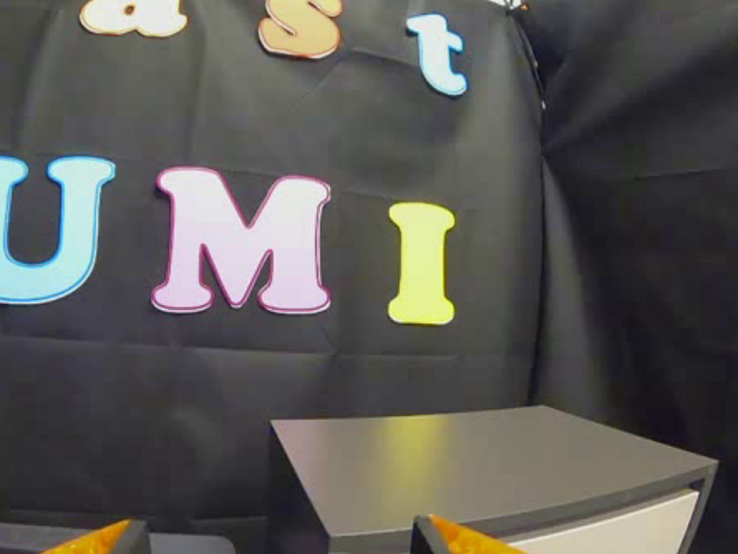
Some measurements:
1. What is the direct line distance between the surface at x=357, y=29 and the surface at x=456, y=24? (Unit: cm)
32.6
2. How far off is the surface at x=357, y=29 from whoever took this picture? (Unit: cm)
120.1
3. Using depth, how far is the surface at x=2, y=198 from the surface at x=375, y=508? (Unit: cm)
88.5
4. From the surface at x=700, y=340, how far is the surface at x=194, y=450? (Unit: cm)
104.8
